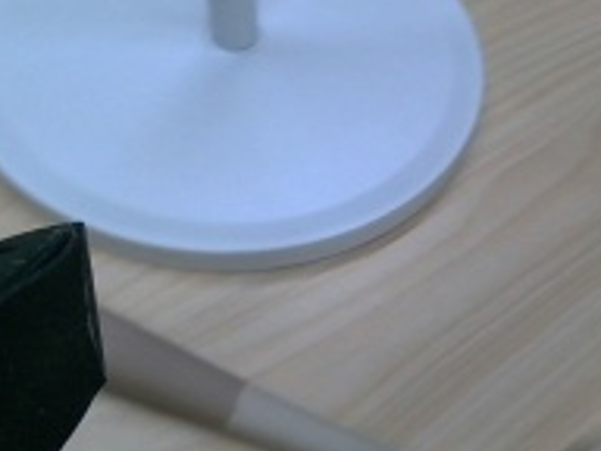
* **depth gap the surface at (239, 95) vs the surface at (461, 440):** 6.3 cm
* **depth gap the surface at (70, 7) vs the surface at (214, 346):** 6.8 cm
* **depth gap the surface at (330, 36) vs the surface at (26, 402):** 21.1 cm
